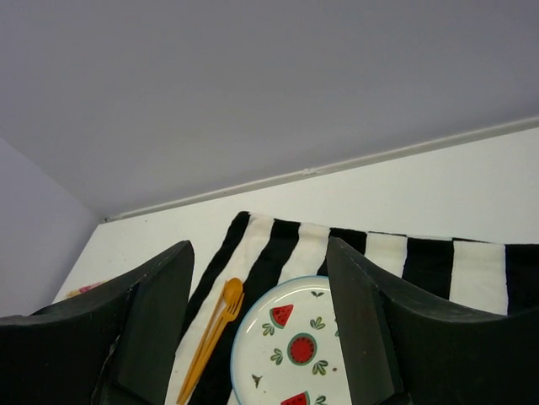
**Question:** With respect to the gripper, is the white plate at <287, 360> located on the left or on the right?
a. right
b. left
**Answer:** a

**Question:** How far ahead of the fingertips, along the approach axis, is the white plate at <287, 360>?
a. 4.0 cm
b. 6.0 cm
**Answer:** a

